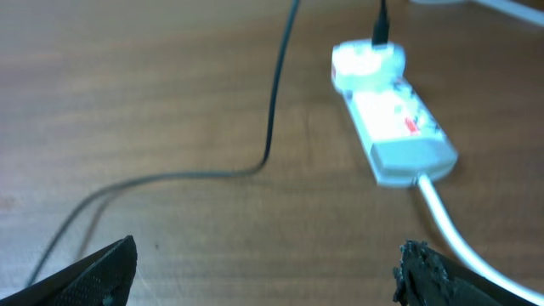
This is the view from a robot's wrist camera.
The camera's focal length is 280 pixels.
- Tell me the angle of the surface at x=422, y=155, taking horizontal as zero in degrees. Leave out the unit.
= 5
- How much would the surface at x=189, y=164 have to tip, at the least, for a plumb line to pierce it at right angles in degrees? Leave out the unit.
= 0
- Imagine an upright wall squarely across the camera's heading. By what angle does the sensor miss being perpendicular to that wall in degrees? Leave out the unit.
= 44
